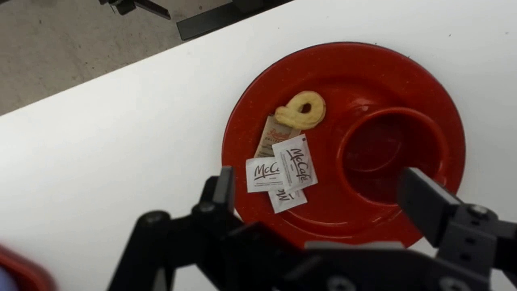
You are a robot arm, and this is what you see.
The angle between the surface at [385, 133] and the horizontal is 2 degrees.
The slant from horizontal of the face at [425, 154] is 84 degrees.
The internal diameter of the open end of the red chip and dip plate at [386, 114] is 8.4 cm.
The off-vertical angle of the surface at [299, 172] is 75 degrees.
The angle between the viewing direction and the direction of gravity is 17 degrees.
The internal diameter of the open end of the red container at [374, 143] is 8.3 cm.
